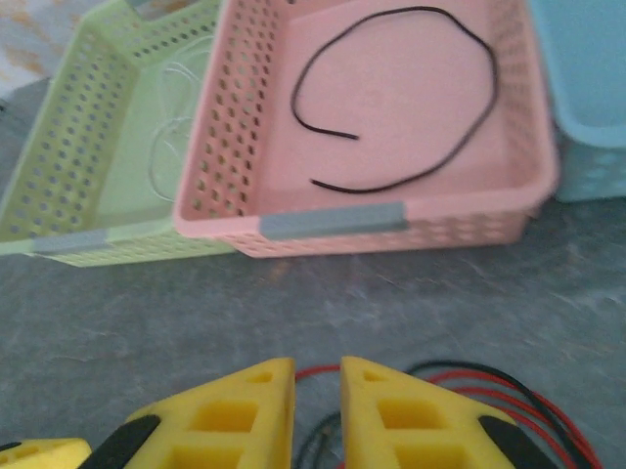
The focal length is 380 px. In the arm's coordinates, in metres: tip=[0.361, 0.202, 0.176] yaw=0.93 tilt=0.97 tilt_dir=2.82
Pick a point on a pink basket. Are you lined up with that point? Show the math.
Pink basket: pixel (235, 147)
Spot straight below the gripper: (429, 398)
Error right in the picture ≈ -0.118 m
Error up in the picture ≈ 0.182 m
Picture right, in the arm's axes = (cos(yaw), sin(yaw)) = (cos(0.93), sin(0.93)) = (0.598, 0.802)
Picture up, in the arm's axes = (-sin(yaw), cos(yaw)) = (-0.802, 0.598)
Move = error right × picture right + error up × picture up = -0.118 × (0.598, 0.802) + 0.182 × (-0.802, 0.598) = (-0.217, 0.014) m
New position = tip + move = (0.361, 0.202) + (-0.217, 0.014) = (0.144, 0.216) m
Length of the move = √((-0.217)² + 0.014²) = 0.217 m
Lined up (within 0.02 m)? 0.217 ≥ 0.02, so no
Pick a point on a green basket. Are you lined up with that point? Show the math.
Green basket: pixel (88, 166)
Spot straight below the gripper: (429, 398)
Error right in the picture ≈ -0.321 m
Error up in the picture ≈ 0.232 m
Picture right, in the arm's axes = (cos(yaw), sin(yaw)) = (cos(0.93), sin(0.93)) = (0.598, 0.802)
Picture up, in the arm's axes = (-sin(yaw), cos(yaw)) = (-0.802, 0.598)
Move = error right × picture right + error up × picture up = -0.321 × (0.598, 0.802) + 0.232 × (-0.802, 0.598) = (-0.378, -0.119) m
New position = tip + move = (0.361, 0.202) + (-0.378, -0.119) = (-0.017, 0.083) m
Length of the move = √((-0.378)² + (-0.119)²) = 0.396 m
Lined up (within 0.02 m)? 0.396 ≥ 0.02, so no
